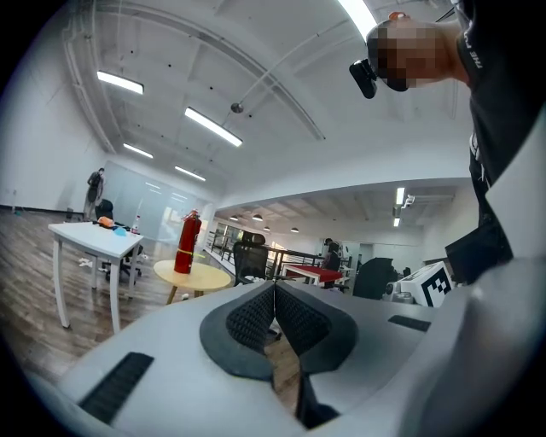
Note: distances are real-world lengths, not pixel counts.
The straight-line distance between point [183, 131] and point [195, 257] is 166.6 in.
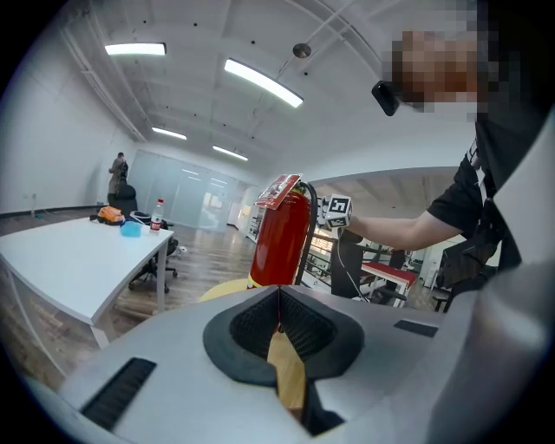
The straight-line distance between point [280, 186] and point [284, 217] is 3.5 in.
